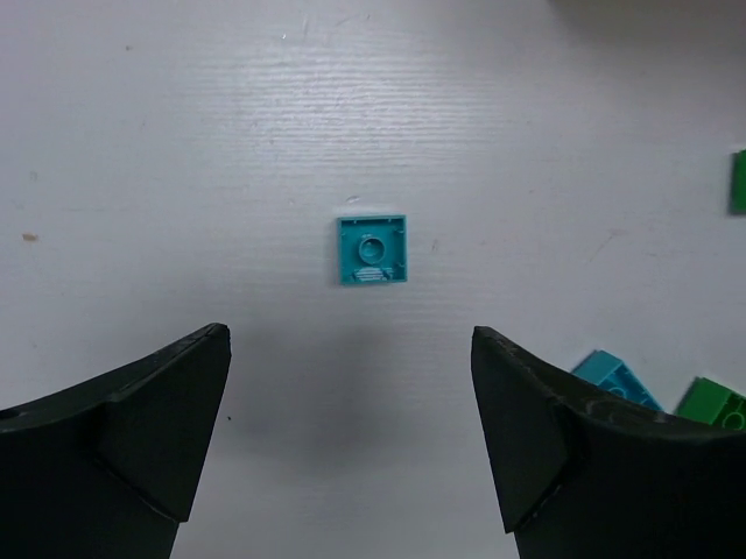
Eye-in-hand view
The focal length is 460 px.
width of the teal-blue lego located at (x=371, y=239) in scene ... 0.033 m
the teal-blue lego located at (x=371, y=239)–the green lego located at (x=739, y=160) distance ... 0.207 m
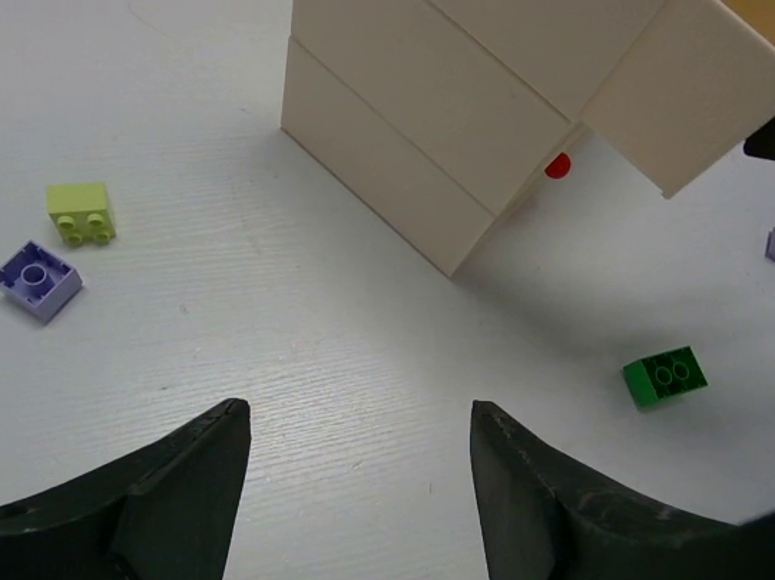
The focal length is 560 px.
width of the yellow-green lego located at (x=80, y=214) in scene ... 0.033 m
